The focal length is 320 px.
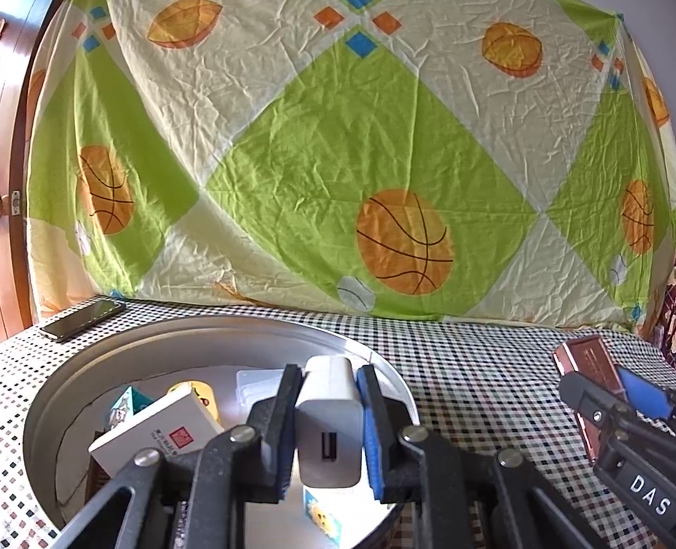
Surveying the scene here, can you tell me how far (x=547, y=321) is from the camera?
0.500m

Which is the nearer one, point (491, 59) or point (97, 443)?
point (97, 443)

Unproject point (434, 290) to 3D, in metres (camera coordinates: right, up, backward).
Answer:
(0.154, -0.025, -0.488)

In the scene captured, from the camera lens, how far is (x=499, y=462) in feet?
0.198

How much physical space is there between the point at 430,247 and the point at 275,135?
284 mm

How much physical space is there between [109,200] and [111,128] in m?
0.132

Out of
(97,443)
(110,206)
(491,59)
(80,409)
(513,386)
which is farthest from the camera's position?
(110,206)

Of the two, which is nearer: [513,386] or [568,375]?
[568,375]

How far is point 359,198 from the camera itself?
0.446 m

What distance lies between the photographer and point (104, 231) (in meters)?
0.430

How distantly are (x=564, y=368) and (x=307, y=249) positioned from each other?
1.276ft

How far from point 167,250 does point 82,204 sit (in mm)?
210

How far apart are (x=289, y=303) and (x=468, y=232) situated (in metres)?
0.310

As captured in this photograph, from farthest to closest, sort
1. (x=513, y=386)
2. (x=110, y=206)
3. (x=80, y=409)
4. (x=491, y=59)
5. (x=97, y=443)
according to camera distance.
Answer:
1. (x=110, y=206)
2. (x=491, y=59)
3. (x=513, y=386)
4. (x=80, y=409)
5. (x=97, y=443)

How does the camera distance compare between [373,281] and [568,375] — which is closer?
[568,375]

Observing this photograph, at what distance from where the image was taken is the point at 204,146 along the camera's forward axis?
1.392ft

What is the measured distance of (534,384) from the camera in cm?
32.4

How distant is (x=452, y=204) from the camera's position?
448 mm

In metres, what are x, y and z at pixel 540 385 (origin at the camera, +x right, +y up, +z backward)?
(0.257, -0.134, -0.318)

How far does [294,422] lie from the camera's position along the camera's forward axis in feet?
0.295

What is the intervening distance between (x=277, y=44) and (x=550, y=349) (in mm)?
646

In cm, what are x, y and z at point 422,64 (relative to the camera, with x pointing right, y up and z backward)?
(13.3, 32.7, -39.7)

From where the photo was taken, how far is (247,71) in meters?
0.393
